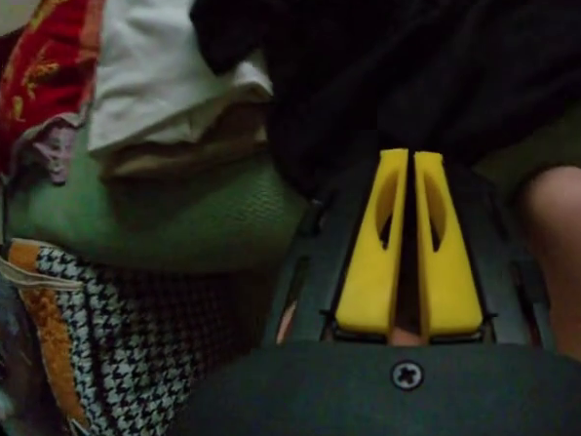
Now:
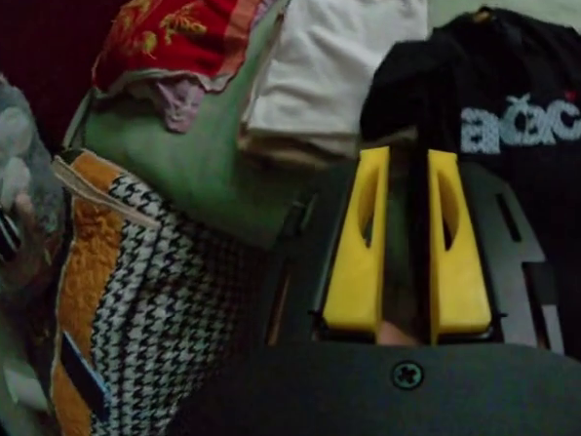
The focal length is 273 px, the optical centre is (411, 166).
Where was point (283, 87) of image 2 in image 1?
[110, 91]
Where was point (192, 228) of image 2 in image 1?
[112, 274]
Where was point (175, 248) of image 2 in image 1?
[105, 300]
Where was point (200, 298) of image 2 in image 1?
[155, 339]
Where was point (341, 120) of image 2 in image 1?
[168, 101]
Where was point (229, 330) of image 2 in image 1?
[200, 358]
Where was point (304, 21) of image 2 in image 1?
[121, 10]
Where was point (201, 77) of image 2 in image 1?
[66, 116]
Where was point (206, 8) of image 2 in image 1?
[56, 44]
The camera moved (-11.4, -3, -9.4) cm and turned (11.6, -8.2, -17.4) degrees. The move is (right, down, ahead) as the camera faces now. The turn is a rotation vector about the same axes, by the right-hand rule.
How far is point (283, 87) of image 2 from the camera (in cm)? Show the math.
In image 1: (110, 91)
Lens distortion: too large to triangulate
Depth ≈ 37.3 cm
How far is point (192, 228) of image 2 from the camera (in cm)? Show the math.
In image 1: (112, 274)
Lens distortion: too large to triangulate
Depth ≈ 42.3 cm
